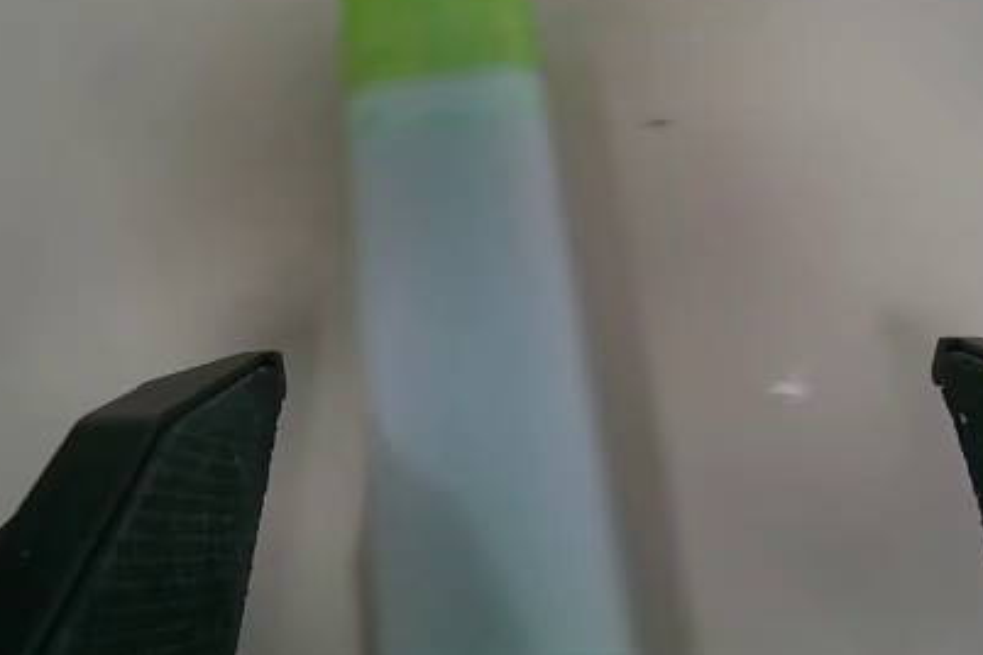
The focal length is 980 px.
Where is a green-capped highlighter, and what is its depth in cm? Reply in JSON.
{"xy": [502, 612], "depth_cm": 9.9}
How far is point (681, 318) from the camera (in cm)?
13.1
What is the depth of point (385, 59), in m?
0.130
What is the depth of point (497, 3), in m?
0.133
